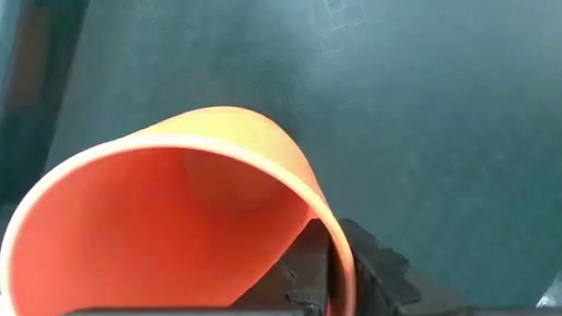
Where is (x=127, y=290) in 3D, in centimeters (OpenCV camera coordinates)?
(-4.9, 4.2, 11.4)

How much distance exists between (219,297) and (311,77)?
11.1cm

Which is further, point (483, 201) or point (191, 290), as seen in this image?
point (483, 201)

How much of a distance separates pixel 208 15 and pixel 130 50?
0.126 feet

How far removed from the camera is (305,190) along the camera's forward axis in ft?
0.246

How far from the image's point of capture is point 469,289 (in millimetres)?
233

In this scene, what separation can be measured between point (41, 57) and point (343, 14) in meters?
0.134

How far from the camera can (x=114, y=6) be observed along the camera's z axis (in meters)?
0.159

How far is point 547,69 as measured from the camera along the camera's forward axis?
19.4cm

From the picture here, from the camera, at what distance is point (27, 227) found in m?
0.082

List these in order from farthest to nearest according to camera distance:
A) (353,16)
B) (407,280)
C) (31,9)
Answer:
(353,16) > (31,9) > (407,280)

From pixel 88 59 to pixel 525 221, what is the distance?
0.269 meters

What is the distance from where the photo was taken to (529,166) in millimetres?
211

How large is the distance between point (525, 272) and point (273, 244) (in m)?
0.199

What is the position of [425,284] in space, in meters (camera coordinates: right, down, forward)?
(0.027, 0.024, 0.063)

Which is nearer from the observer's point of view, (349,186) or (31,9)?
(31,9)

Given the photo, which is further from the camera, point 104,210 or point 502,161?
point 502,161

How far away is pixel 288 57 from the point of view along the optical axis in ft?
0.573

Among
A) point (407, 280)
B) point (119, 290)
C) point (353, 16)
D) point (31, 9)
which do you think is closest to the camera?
point (407, 280)

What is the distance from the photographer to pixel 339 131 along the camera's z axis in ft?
0.620

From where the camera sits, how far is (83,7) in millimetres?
157

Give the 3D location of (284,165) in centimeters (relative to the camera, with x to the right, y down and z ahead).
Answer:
(0.1, 0.2, 8.0)
